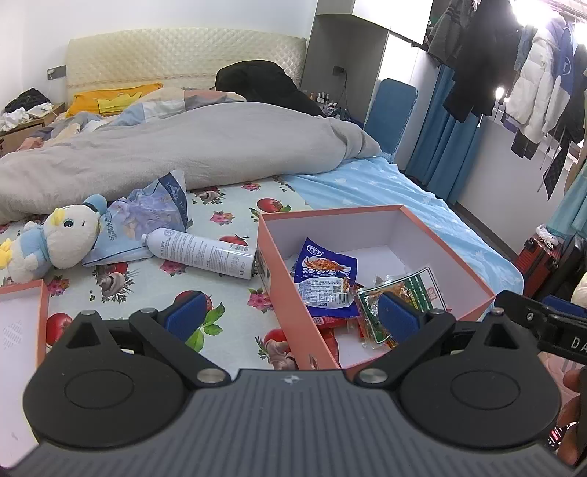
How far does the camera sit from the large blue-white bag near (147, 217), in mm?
492 millimetres

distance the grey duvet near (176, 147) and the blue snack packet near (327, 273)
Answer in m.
0.566 metres

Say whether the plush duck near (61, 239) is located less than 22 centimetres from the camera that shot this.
No

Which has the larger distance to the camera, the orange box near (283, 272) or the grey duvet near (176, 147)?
The grey duvet

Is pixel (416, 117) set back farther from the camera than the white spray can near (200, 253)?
Yes

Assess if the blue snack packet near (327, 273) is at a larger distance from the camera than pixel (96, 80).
No

